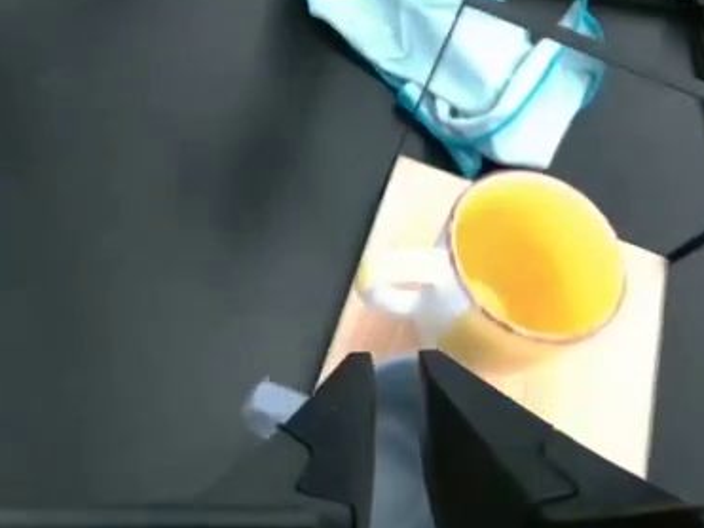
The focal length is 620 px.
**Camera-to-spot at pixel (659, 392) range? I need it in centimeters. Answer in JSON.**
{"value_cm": 43.0}

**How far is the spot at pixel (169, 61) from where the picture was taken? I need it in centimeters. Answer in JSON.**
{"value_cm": 46.1}

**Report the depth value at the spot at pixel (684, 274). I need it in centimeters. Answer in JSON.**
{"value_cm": 47.7}

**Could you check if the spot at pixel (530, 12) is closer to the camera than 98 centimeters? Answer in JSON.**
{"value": true}

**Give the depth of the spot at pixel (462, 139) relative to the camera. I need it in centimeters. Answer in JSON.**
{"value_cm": 46.5}

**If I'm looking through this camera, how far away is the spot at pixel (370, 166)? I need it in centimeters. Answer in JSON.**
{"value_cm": 45.9}

